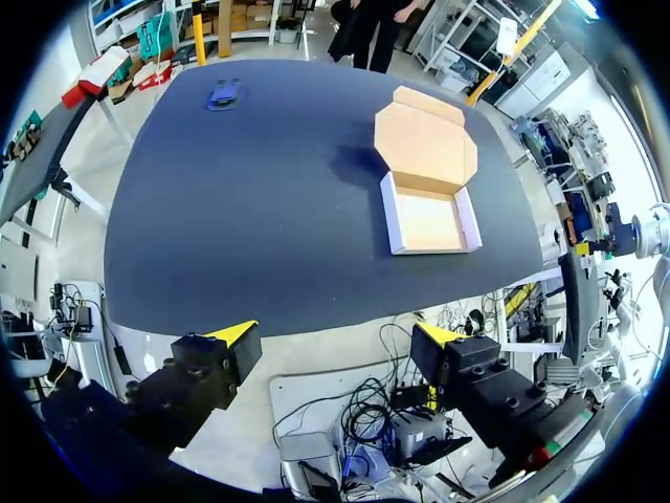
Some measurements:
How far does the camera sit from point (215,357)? 2.5 inches
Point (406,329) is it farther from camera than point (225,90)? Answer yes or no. yes
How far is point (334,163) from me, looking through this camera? 15.3 inches
